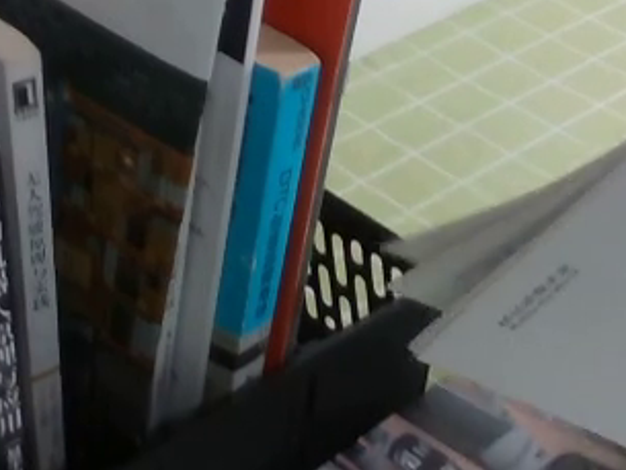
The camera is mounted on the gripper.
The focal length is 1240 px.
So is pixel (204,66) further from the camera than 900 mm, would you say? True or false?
False
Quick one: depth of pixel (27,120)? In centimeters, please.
Around 38 cm
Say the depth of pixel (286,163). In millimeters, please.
Around 409 mm
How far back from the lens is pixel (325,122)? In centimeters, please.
Around 42 cm
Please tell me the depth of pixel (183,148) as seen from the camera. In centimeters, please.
Around 38 cm
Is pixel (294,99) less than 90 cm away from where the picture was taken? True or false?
True
